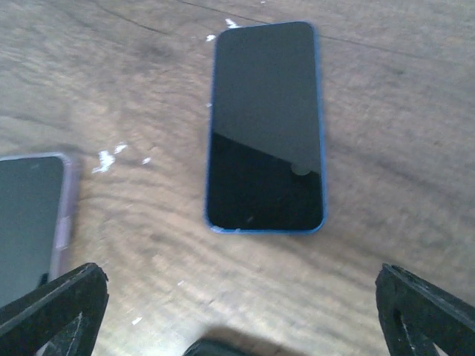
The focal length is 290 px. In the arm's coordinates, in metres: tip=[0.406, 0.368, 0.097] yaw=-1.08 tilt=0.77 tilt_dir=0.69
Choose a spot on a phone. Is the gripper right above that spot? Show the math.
Phone: at (266, 179)
Going straight down, the gripper lands at: (265, 277)
Offset right in the picture ≈ 0.003 m
Offset up in the picture ≈ 0.056 m
Picture right, in the arm's axes = (cos(yaw), sin(yaw)) = (cos(-1.08), sin(-1.08)) = (0.471, -0.882)
Picture up, in the arm's axes = (-sin(yaw), cos(yaw)) = (0.882, 0.471)
Move = offset right × picture right + offset up × picture up = 0.003 × (0.471, -0.882) + 0.056 × (0.882, 0.471) = (0.051, 0.024) m
Goal = tip + move = (0.406, 0.368) + (0.051, 0.024) = (0.457, 0.392) m
Distance to move = √(0.051² + 0.024²) = 0.056 m
Lined up (within 0.02 m)? 0.056 ≥ 0.02, so no
